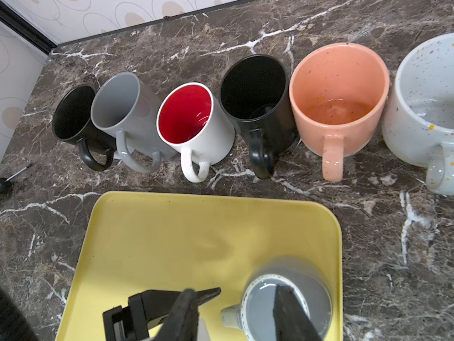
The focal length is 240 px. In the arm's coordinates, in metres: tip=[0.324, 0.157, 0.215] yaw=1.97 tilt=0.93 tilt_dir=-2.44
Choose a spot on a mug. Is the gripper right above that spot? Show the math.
Mug: pixel (258, 310)
Spot straight below the gripper: (299, 281)
Error right in the picture ≈ -0.019 m
Error up in the picture ≈ -0.016 m
Picture right, in the arm's axes = (cos(yaw), sin(yaw)) = (cos(1.97), sin(1.97)) = (-0.389, 0.921)
Picture up, in the arm's axes = (-sin(yaw), cos(yaw)) = (-0.921, -0.389)
Move = error right × picture right + error up × picture up = -0.019 × (-0.389, 0.921) + (-0.016) × (-0.921, -0.389) = (0.022, -0.011) m
New position = tip + move = (0.324, 0.157) + (0.022, -0.011) = (0.346, 0.146) m
Length of the move = √(0.022² + (-0.011)²) = 0.025 m
Lined up (within 0.02 m)? 0.025 ≥ 0.02, so no
